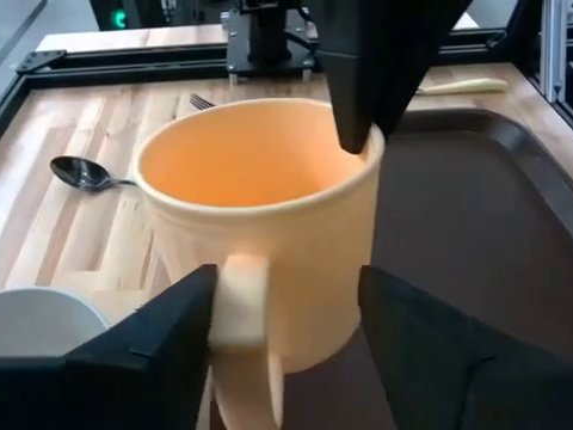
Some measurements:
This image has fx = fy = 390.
- the spoon seen at 87,174 distance to camera: 419 millimeters
- farther item, point 548,109 vs the mug seen at 269,227: Point 548,109
- larger camera distance point 322,155 or point 93,35: Point 93,35
- point 122,311 z-depth: 328 millimeters
- range offset point 251,41 behind point 26,229: 165 millimeters
